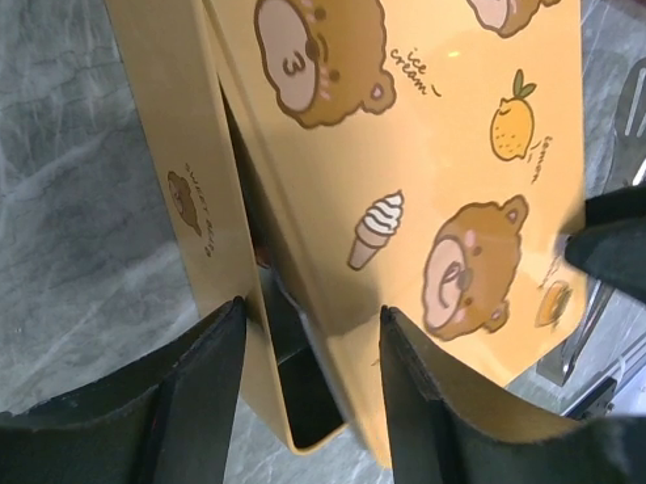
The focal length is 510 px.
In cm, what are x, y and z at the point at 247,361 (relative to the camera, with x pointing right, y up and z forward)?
(-2.5, -3.9, 16.6)

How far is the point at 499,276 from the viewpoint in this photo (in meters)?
0.180

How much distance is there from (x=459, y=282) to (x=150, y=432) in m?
0.120

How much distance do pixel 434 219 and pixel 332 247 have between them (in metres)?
0.036

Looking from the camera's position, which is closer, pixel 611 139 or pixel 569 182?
pixel 569 182

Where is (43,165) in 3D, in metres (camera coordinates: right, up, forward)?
(-0.076, 0.021, 0.141)

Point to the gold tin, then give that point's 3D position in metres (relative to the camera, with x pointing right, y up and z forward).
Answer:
[171,133], at (-0.040, 0.029, 0.137)

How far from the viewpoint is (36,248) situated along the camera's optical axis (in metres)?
0.148

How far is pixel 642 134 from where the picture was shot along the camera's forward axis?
0.412m

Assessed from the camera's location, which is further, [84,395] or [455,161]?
[455,161]

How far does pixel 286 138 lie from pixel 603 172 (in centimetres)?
35.0

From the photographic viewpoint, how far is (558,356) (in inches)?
17.81

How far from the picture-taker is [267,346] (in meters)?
0.146

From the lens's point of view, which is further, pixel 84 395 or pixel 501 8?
pixel 501 8

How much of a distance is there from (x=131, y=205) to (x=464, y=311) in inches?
4.55

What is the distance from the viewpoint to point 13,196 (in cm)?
13.9

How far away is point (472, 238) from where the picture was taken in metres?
0.166

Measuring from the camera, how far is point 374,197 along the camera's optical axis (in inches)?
5.52
